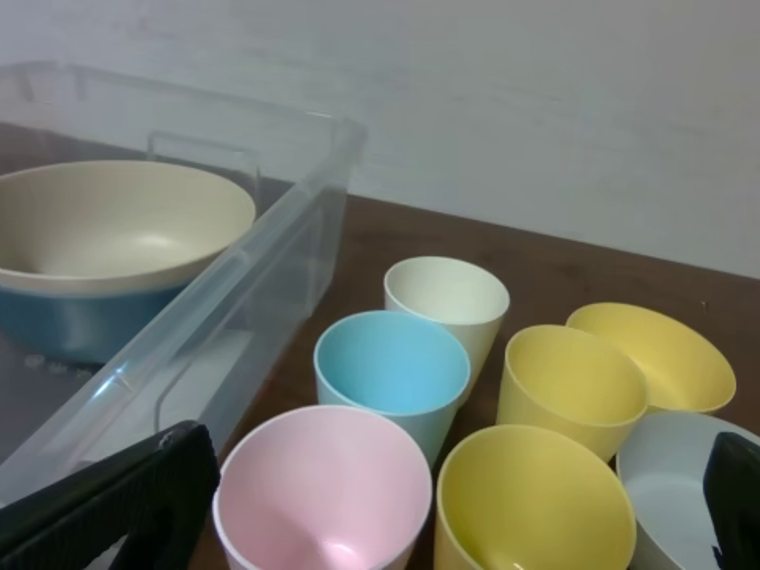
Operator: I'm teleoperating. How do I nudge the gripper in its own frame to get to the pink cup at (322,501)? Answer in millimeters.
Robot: 61 mm to the left, 120 mm down and 102 mm forward
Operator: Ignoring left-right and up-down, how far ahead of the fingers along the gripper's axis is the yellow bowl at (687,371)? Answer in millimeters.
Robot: about 257 mm
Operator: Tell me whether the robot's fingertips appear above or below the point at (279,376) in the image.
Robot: below
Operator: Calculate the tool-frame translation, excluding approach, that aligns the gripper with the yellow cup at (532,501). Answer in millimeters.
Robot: 37 mm to the right and 121 mm down
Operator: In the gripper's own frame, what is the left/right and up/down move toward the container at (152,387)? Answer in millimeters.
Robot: 99 mm to the left and 30 mm down
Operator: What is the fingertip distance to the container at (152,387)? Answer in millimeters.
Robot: about 122 mm
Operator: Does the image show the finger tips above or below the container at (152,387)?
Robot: below
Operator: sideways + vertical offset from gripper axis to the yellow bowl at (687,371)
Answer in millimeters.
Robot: 177 mm to the right and 152 mm down
